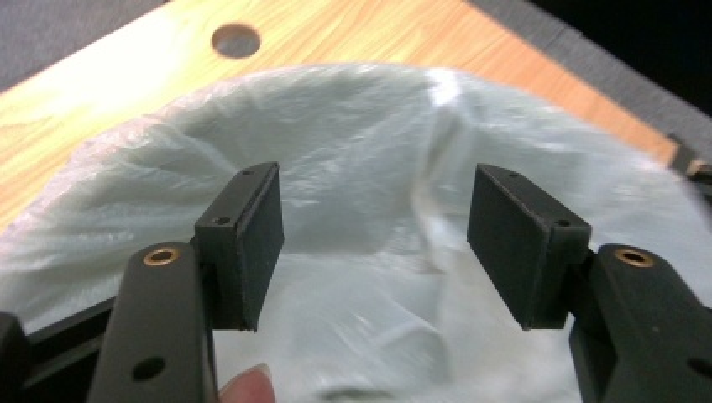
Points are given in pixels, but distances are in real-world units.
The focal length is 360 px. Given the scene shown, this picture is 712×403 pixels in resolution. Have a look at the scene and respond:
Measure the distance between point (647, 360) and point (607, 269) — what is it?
2.1 centimetres

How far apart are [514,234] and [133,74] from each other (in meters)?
0.370

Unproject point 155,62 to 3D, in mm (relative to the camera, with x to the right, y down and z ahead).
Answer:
(-190, -132, 345)

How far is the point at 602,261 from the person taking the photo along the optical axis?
0.071 metres

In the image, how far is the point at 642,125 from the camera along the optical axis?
0.408 metres

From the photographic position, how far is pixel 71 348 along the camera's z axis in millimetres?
68

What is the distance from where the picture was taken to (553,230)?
7.6cm

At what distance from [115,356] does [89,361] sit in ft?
0.070

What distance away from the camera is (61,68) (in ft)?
1.071

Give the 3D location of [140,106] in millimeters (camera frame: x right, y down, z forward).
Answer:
(-192, -85, 325)

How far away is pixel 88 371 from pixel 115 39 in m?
0.384

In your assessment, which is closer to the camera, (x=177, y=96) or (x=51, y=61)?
(x=177, y=96)

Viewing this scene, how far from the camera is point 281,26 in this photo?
15.20 inches

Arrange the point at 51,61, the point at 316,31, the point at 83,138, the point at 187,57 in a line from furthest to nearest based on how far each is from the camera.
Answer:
the point at 51,61 > the point at 316,31 > the point at 187,57 > the point at 83,138

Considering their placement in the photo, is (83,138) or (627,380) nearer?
(627,380)

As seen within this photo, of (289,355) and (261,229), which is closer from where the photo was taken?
(261,229)

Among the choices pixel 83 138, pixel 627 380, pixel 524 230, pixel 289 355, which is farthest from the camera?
pixel 83 138

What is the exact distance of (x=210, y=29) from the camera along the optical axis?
37.0cm

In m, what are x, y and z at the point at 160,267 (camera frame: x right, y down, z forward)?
(-0.038, 0.013, 0.071)

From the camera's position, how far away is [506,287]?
0.093 m

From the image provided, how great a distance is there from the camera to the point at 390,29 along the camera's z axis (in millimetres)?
407

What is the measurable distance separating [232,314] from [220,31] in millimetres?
370

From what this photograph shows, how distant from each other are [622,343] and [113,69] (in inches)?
16.19
